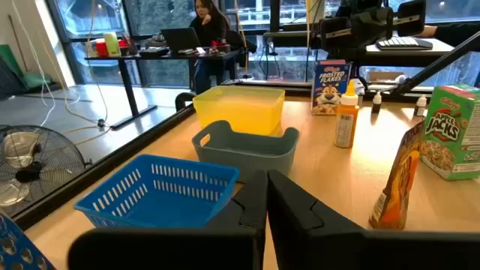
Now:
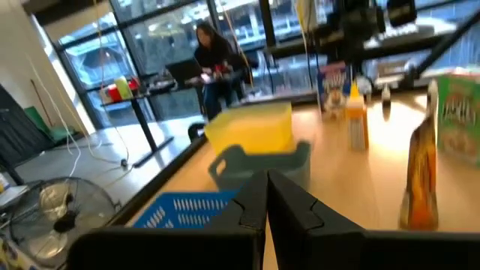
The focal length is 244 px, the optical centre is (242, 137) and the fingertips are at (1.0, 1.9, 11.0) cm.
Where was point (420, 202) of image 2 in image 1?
[394, 204]
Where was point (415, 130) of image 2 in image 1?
[403, 138]
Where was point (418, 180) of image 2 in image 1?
[397, 184]
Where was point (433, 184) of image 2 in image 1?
[408, 189]
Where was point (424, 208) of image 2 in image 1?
[397, 209]
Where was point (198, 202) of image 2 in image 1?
[177, 170]
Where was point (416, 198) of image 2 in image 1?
[392, 199]
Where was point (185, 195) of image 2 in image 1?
[164, 161]
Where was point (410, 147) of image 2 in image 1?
[397, 153]
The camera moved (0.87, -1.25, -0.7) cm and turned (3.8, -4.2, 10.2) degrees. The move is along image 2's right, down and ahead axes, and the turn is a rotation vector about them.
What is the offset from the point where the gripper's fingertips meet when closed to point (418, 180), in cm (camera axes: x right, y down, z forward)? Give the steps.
Match in image 1: (397, 184)
Lens distortion: small
Corrected for the turn = (397, 184) rotated by (-3.8, 4.2, -10.2) degrees = (433, 172)
Parallax in x = 433 - 418 = 15 px
Pixels from centre = 433 - 242 = 191 px
Depth = (focal length * move right - pixels from centre * move ahead) / parallax = (244 * 0.87 - 191 * (-0.7)) / 15 = (212.28 - (-133.7)) / 15 = 345.98 / 15 = 23.1 cm
Right of the camera ≈ 16.9 cm
Down from the camera ≈ 4.1 cm
From the fingertips = (right, down, depth) - fingertips = (16.9, 4.1, 23.1) - (1.0, 1.9, 11.0) = (15.9, 2.2, 12.1) cm
Between the fingers? no
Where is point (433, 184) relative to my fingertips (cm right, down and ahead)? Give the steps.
Match in image 1: (408, 189)
Lens distortion: small
Corrected for the turn = (408, 189) rotated by (-3.8, 4.2, -10.2) degrees = (447, 175)
Parallax in x = 447 - 433 = 14 px
Pixels from centre = 447 - 242 = 205 px
Depth = (focal length * move right - pixels from centre * move ahead) / parallax = (244 * 0.87 - 205 * (-0.7)) / 14 = (212.28 - (-143.5)) / 14 = 355.78 / 14 = 25.4 cm
Right of the camera ≈ 20.2 cm
Down from the camera ≈ 5.0 cm
From the fingertips = (right, down, depth) - fingertips = (20.2, 5.0, 25.4) - (1.0, 1.9, 11.0) = (19.2, 3.1, 14.4) cm
Between the fingers? no
